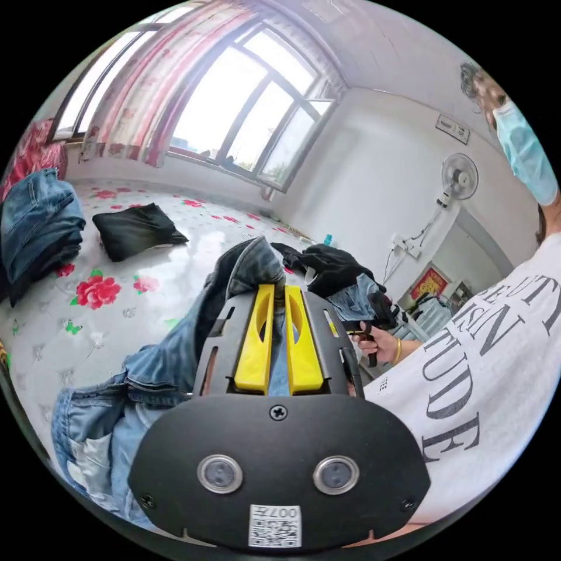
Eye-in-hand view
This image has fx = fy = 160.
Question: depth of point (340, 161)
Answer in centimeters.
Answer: 165.4 cm

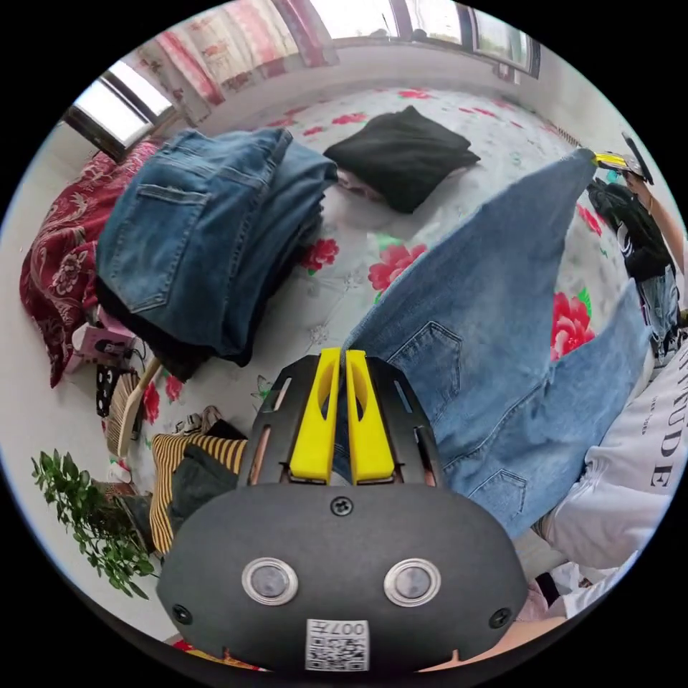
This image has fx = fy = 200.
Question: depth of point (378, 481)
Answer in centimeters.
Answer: 6.1 cm

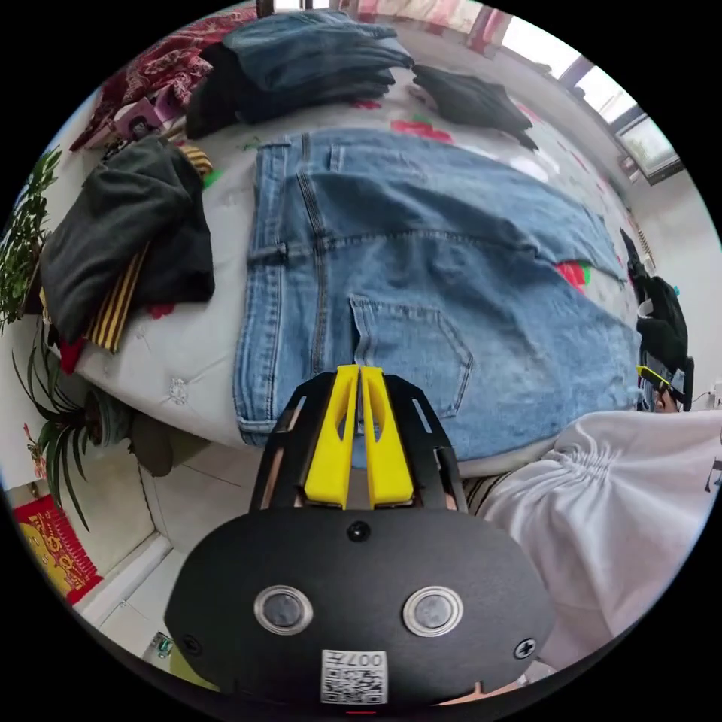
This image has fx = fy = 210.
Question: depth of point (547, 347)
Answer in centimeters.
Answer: 23.5 cm

